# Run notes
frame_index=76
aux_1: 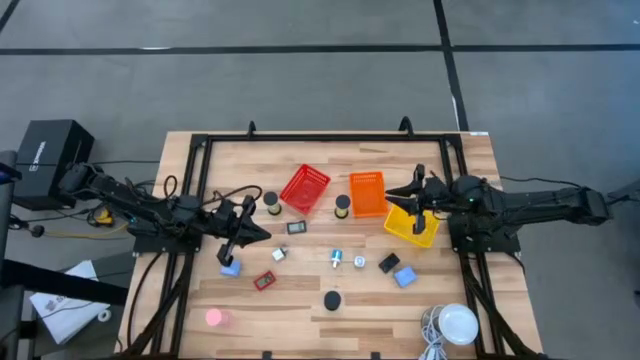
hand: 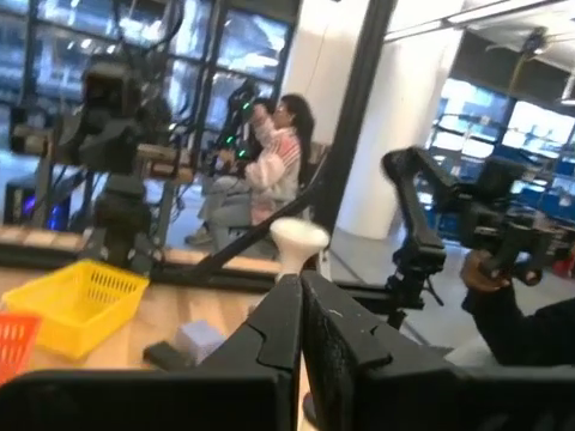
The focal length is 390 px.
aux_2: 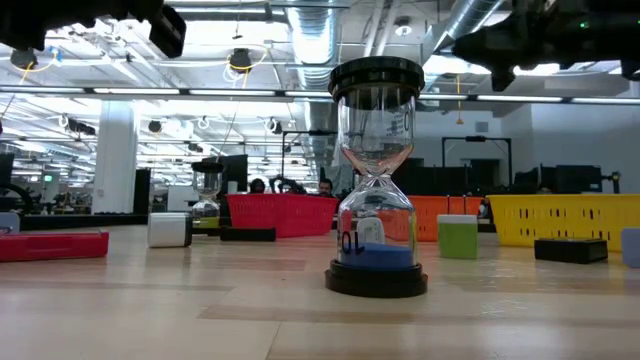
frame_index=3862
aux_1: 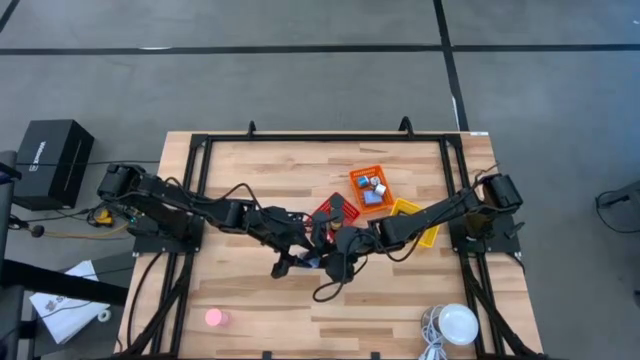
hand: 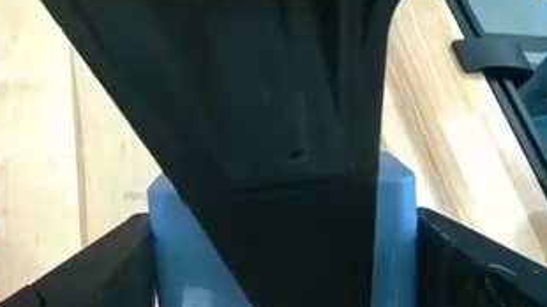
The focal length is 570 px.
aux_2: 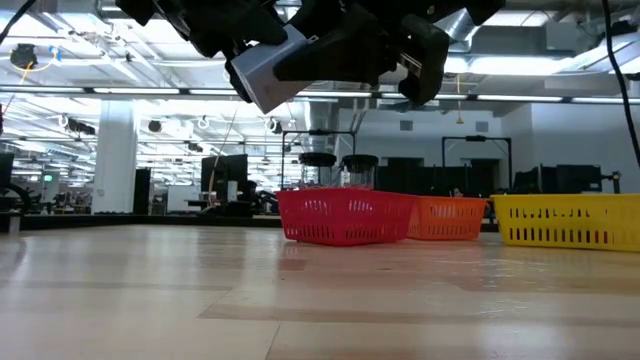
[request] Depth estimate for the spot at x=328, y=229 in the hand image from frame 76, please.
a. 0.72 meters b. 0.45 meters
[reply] a.
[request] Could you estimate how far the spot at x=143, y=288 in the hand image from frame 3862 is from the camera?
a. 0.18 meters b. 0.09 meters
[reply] b.
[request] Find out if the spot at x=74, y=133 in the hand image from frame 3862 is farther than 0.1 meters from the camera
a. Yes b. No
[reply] a.
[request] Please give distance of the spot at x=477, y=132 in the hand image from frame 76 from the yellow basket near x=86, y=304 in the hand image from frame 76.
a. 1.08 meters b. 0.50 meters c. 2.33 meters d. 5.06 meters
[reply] d.
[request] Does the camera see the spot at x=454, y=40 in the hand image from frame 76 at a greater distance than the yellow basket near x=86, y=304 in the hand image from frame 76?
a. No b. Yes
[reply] b.
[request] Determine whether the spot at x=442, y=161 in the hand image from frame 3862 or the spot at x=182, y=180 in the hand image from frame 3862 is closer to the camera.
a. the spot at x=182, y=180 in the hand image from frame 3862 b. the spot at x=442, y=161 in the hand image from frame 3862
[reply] a.
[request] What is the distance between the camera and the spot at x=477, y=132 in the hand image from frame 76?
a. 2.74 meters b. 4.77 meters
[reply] b.
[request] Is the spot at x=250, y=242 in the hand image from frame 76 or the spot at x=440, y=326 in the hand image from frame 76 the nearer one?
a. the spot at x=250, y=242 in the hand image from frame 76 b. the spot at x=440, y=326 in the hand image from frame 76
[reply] a.
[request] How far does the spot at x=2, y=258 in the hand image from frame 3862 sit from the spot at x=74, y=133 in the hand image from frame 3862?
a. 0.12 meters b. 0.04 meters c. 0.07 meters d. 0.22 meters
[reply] c.
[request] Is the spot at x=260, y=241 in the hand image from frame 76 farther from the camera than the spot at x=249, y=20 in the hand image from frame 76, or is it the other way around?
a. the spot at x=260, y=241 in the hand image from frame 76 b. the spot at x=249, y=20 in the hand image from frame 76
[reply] b.
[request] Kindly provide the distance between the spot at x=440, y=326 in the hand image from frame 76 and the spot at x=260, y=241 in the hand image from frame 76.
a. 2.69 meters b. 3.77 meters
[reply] a.
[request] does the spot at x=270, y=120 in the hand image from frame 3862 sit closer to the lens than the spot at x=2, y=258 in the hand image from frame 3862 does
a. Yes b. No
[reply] a.
